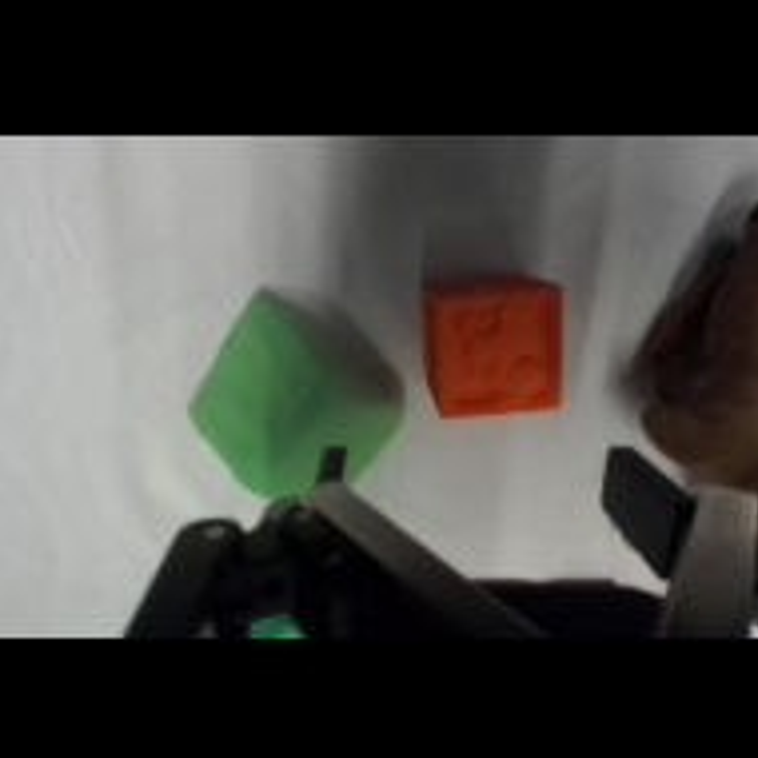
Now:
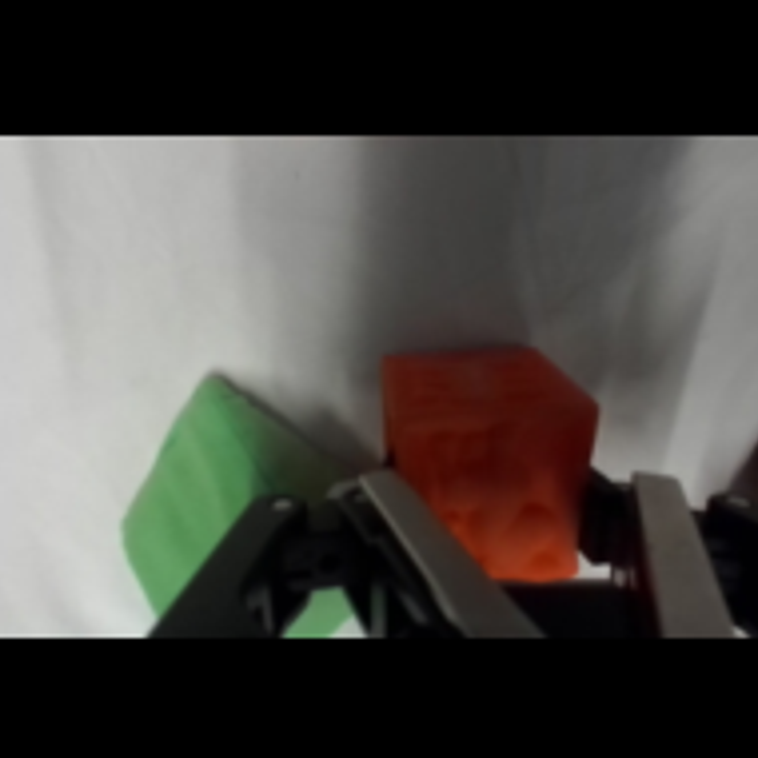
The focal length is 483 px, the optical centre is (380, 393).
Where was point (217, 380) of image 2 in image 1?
[266, 293]
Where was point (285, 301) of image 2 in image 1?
[314, 233]
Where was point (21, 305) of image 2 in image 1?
[126, 238]
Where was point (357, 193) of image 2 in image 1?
[364, 157]
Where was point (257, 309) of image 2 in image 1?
[294, 239]
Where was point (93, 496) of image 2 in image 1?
[168, 387]
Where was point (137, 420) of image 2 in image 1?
[204, 325]
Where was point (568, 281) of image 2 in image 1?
[508, 217]
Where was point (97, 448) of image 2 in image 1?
[173, 348]
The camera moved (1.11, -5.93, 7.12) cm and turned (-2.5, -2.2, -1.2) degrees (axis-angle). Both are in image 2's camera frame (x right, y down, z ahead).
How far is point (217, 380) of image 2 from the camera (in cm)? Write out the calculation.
Match in image 1: (266, 293)
Lens distortion: small
Corrected for the turn = (266, 293) rotated by (2.5, 2.2, 1.2) degrees = (287, 270)
Parallax in y = 270 - 380 = -110 px
Pixels from centre = 270 - 393 = -123 px
Depth = (focal length * move down - pixels from centre * move ahead) / parallax = (483 * (-5.93) - (-123) * 7.12) / (-110) = (-2864.19 - (-875.76)) / (-110) = -1988.43 / (-110) = 18.1 cm
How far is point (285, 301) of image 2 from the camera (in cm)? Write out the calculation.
Match in image 1: (314, 233)
Lens distortion: small
Corrected for the turn = (314, 233) rotated by (2.5, 2.2, 1.2) degrees = (336, 209)
Parallax in y = 209 - 301 = -92 px
Pixels from centre = 209 - 393 = -184 px
Depth = (focal length * move down - pixels from centre * move ahead) / parallax = (483 * (-5.93) - (-184) * 7.12) / (-92) = (-2864.19 - (-1310.08)) / (-92) = -1554.11 / (-92) = 16.9 cm
